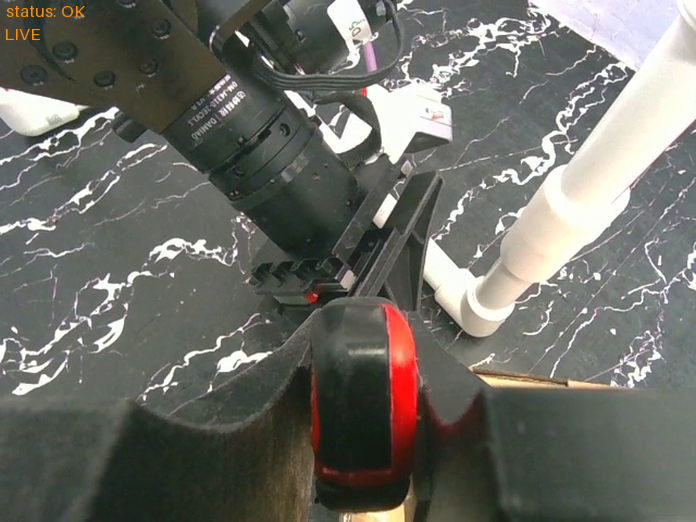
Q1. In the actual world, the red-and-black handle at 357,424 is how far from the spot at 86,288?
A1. 33.5 centimeters.

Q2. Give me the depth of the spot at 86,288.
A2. 36.5 centimeters.

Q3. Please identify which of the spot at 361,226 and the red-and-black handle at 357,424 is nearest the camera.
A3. The red-and-black handle at 357,424.

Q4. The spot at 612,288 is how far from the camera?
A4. 37.4 centimeters.

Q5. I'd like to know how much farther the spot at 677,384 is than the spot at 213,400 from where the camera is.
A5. 25.7 centimeters.

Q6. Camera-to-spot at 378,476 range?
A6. 9.3 centimeters.

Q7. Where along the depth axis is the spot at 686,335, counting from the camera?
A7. 35.6 centimeters.

